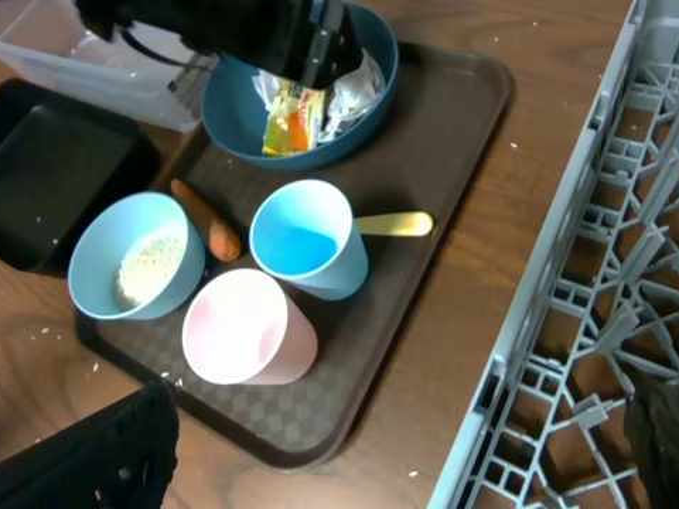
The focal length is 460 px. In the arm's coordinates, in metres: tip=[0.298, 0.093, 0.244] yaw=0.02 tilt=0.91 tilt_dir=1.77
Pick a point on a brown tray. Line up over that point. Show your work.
Brown tray: at (408, 171)
Spot straight below the gripper: (464, 455)
Gap right in the picture ≈ -0.046 m
Gap up in the picture ≈ 0.246 m
Picture right, in the arm's axes = (cos(yaw), sin(yaw)) = (cos(0.02), sin(0.02)) = (1.000, 0.020)
Picture up, in the arm's axes = (-sin(yaw), cos(yaw)) = (-0.020, 1.000)
Move = gap right × picture right + gap up × picture up = -0.046 × (1.000, 0.020) + 0.246 × (-0.020, 1.000) = (-0.051, 0.245) m
New position = tip + move = (0.298, 0.093) + (-0.051, 0.245) = (0.247, 0.338) m
Length of the move = √((-0.051)² + 0.245²) = 0.250 m
Lined up before moving (within 0.02 m)? 0.250 ≥ 0.02, so no
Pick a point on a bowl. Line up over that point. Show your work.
Bowl: at (147, 217)
Spot straight below the gripper: (464, 455)
Gap right in the picture ≈ -0.291 m
Gap up in the picture ≈ 0.209 m
Picture right, in the arm's axes = (cos(yaw), sin(yaw)) = (cos(0.02), sin(0.02)) = (1.000, 0.020)
Picture up, in the arm's axes = (-sin(yaw), cos(yaw)) = (-0.020, 1.000)
Move = gap right × picture right + gap up × picture up = -0.291 × (1.000, 0.020) + 0.209 × (-0.020, 1.000) = (-0.295, 0.203) m
New position = tip + move = (0.298, 0.093) + (-0.295, 0.203) = (0.003, 0.296) m
Length of the move = √((-0.295)² + 0.203²) = 0.358 m
Lined up before moving (within 0.02 m)? 0.358 ≥ 0.02, so no
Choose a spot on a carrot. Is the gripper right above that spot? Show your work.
Carrot: at (219, 238)
Spot straight below the gripper: (464, 455)
Gap right in the picture ≈ -0.214 m
Gap up in the picture ≈ 0.182 m
Picture right, in the arm's axes = (cos(yaw), sin(yaw)) = (cos(0.02), sin(0.02)) = (1.000, 0.020)
Picture up, in the arm's axes = (-sin(yaw), cos(yaw)) = (-0.020, 1.000)
Move = gap right × picture right + gap up × picture up = -0.214 × (1.000, 0.020) + 0.182 × (-0.020, 1.000) = (-0.218, 0.178) m
New position = tip + move = (0.298, 0.093) + (-0.218, 0.178) = (0.080, 0.271) m
Length of the move = √((-0.218)² + 0.178²) = 0.281 m
Lined up (within 0.02 m)? 0.281 ≥ 0.02, so no
